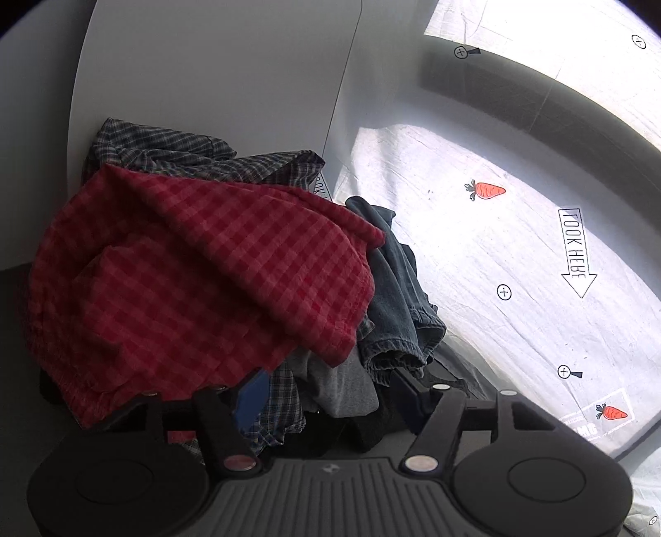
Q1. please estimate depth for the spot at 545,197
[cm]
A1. I'd say 38.1 centimeters.

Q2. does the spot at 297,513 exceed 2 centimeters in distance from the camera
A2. yes

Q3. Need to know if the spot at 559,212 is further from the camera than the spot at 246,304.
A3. yes

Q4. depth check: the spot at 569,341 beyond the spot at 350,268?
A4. yes

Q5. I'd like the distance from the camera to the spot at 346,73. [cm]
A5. Estimated at 40.4 centimeters.

